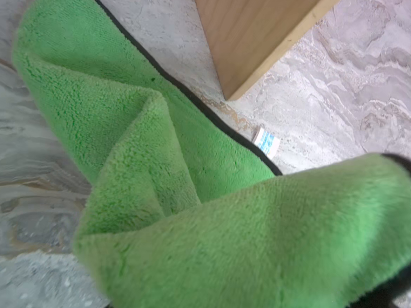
- How far is the spot at pixel (265, 51) to the spot at pixel (39, 299)?
Options: 21.5 centimeters | 12.1 centimeters | 38.4 centimeters
- 21.5 centimeters
- The spot at pixel (265, 51) is how far from the camera?
Options: 16.9 centimeters | 30.7 centimeters
- 16.9 centimeters
- Kindly provide the distance between the spot at pixel (51, 109) and the spot at pixel (399, 134).
Options: 62.8 centimeters | 90.2 centimeters | 43.7 centimeters
- 43.7 centimeters
